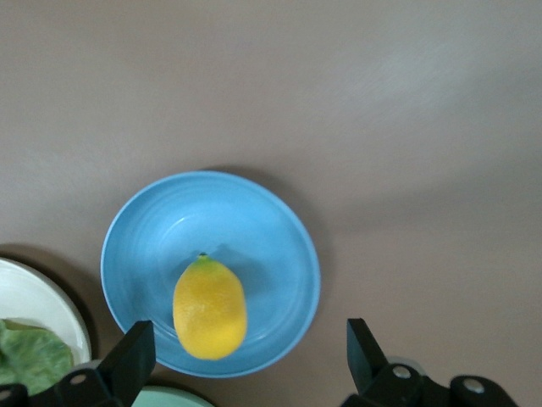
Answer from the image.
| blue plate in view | true |
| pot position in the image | not found |
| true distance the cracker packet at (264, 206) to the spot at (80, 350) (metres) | not in the image |
